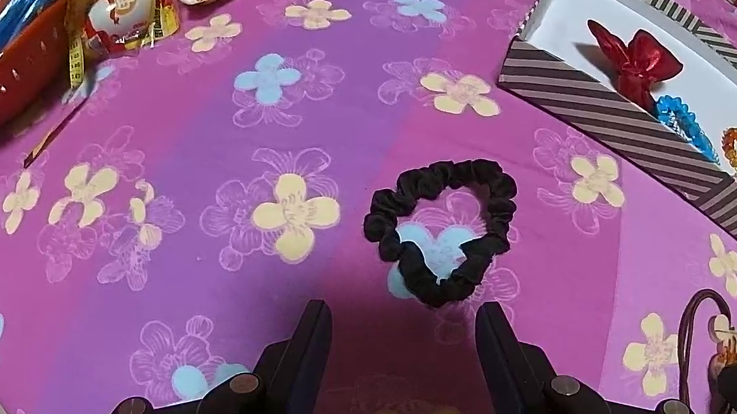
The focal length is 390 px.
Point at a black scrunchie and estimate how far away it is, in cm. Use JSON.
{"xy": [429, 181], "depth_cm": 17.1}
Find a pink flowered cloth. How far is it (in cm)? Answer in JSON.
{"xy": [170, 238], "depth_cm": 15.5}
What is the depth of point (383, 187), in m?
0.177
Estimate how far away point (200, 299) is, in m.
0.145
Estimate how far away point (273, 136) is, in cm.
18.5
